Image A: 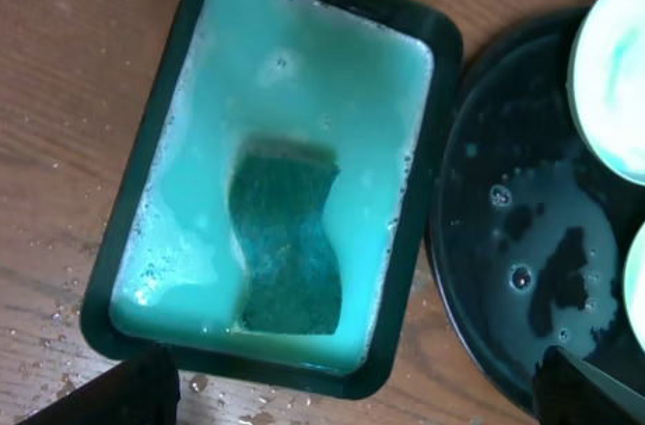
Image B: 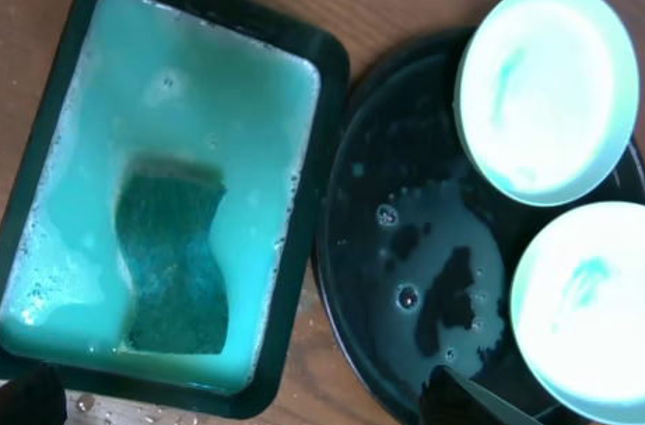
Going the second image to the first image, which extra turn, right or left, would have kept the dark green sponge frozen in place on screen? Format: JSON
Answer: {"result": "right"}
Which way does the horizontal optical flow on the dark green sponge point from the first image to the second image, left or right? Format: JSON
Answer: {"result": "left"}
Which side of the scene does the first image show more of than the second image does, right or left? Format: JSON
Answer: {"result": "left"}
